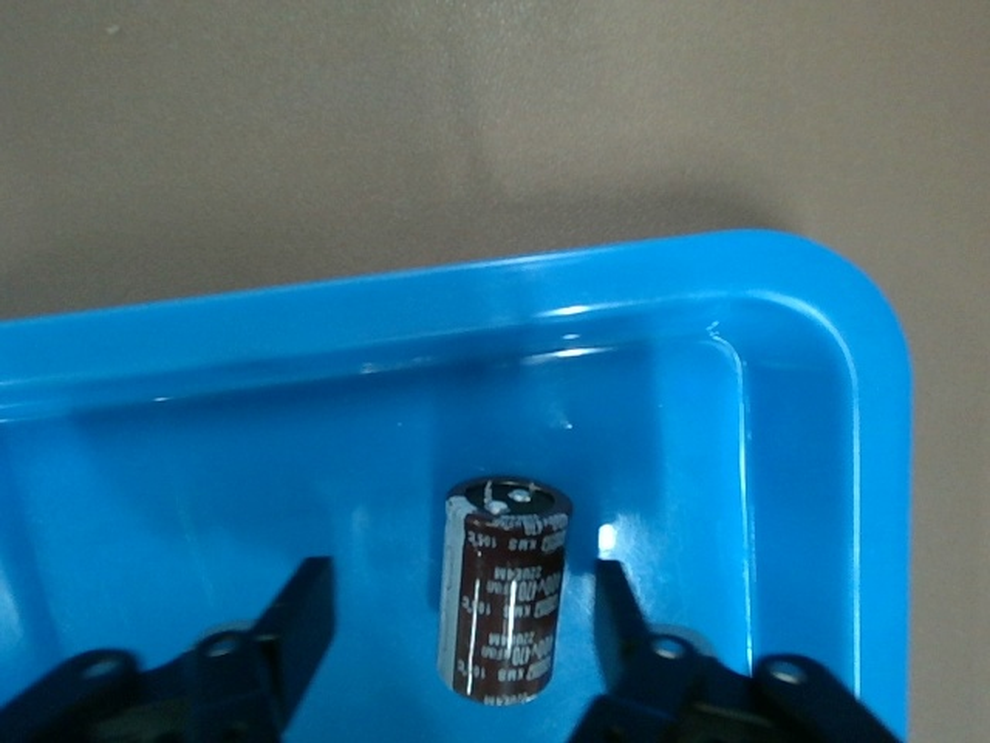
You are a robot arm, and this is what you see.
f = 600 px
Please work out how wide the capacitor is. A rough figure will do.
About 3 cm.

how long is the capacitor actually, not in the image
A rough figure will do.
About 5 cm.

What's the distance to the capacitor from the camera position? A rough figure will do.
About 13 cm.

